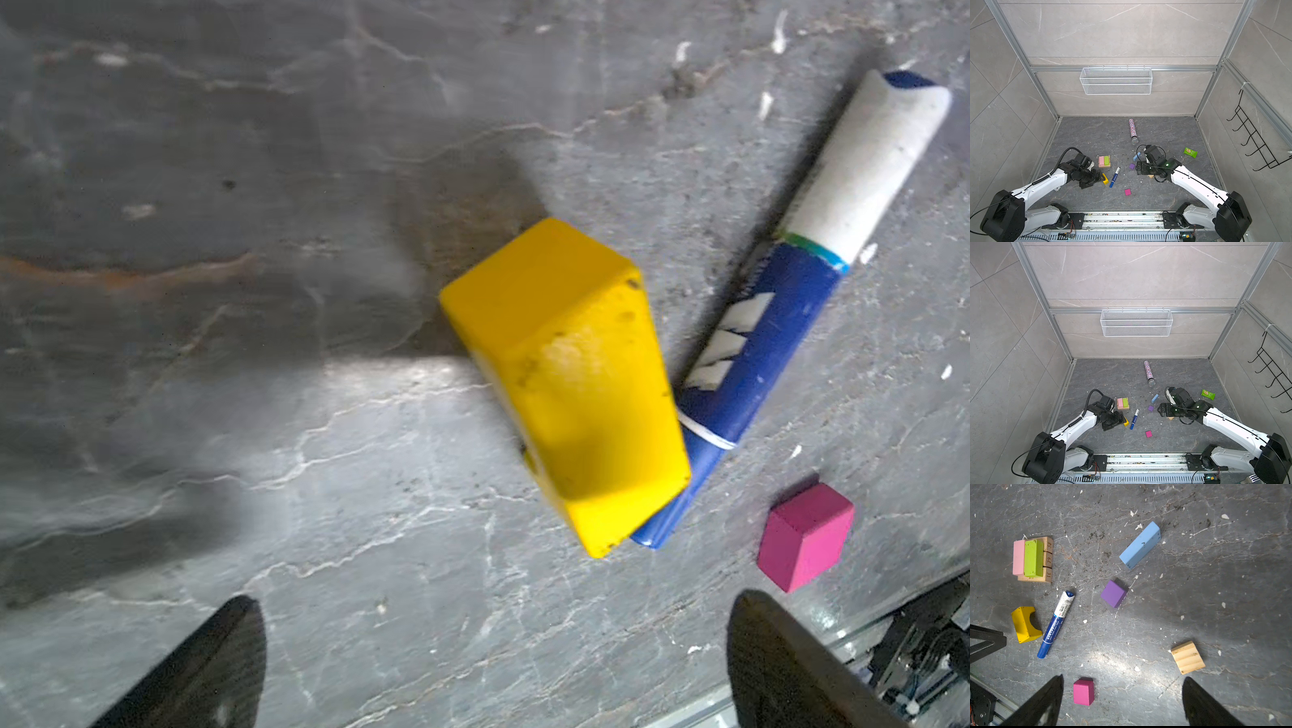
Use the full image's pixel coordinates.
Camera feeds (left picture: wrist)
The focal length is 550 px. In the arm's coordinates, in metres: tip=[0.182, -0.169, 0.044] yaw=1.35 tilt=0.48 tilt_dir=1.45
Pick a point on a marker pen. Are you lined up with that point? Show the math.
Marker pen: pixel (808, 261)
Going straight down, the gripper lands at: (416, 492)
Error right in the image ≈ 0.097 m
Error up in the image ≈ 0.042 m
Image right, in the arm's axes = (cos(yaw), sin(yaw)) = (cos(1.35), sin(1.35)) = (0.219, 0.976)
Image up, in the arm's axes = (-sin(yaw), cos(yaw)) = (-0.976, 0.219)
Move = error right · image right + error up · image up = 0.097 · (0.219, 0.976) + 0.042 · (-0.976, 0.219) = (-0.020, 0.104) m
Goal = tip + move = (0.182, -0.169) + (-0.020, 0.104) = (0.162, -0.065) m
Length of the move = √((-0.020)² + 0.104²) = 0.106 m
Lined up (within 0.02 m)? 0.106 ≥ 0.02, so no
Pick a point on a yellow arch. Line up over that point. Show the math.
Yellow arch: pixel (562, 379)
Going straight down, the gripper lands at: (416, 492)
Error right in the image ≈ 0.018 m
Error up in the image ≈ 0.039 m
Image right, in the arm's axes = (cos(yaw), sin(yaw)) = (cos(1.35), sin(1.35)) = (0.219, 0.976)
Image up, in the arm's axes = (-sin(yaw), cos(yaw)) = (-0.976, 0.219)
Move = error right · image right + error up · image up = 0.018 · (0.219, 0.976) + 0.039 · (-0.976, 0.219) = (-0.034, 0.026) m
Goal = tip + move = (0.182, -0.169) + (-0.034, 0.026) = (0.148, -0.143) m
Length of the move = √((-0.034)² + 0.026²) = 0.043 m
Lined up before moving (within 0.02 m)? 0.043 ≥ 0.02, so no
